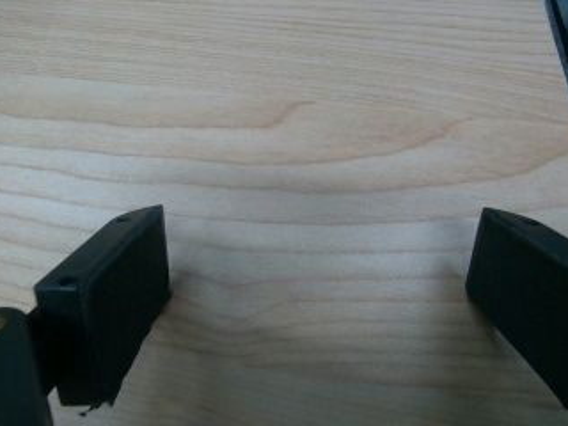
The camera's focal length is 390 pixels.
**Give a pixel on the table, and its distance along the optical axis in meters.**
(277, 114), 0.130m

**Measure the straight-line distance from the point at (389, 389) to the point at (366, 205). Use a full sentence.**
The Euclidean distance from the point at (389, 389) to the point at (366, 205) measures 0.050m.

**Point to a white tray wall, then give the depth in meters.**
I don't see the white tray wall anywhere in the frame.

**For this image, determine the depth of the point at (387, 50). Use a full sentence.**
The estimated depth of the point at (387, 50) from the camera is 0.145m.

